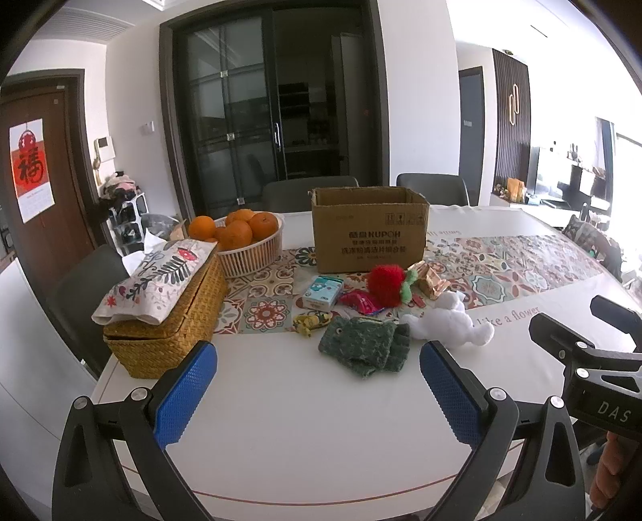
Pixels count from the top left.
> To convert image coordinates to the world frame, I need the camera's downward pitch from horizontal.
30 deg
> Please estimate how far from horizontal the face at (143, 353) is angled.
86 deg
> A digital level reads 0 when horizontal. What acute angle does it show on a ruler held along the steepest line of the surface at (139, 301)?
36 deg
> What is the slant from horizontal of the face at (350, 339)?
25 deg
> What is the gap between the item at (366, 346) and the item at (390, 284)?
6.1 centimetres
